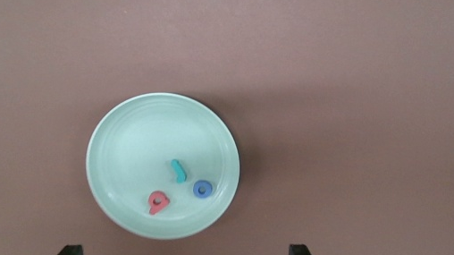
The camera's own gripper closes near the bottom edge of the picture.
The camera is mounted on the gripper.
The lateral offset of the smooth round green plate seen at x=118, y=170 from the gripper fingertips is 11 centimeters left.
The forward distance from the fingertips along the tool axis to the smooth round green plate seen at x=118, y=170 is 30 centimeters.
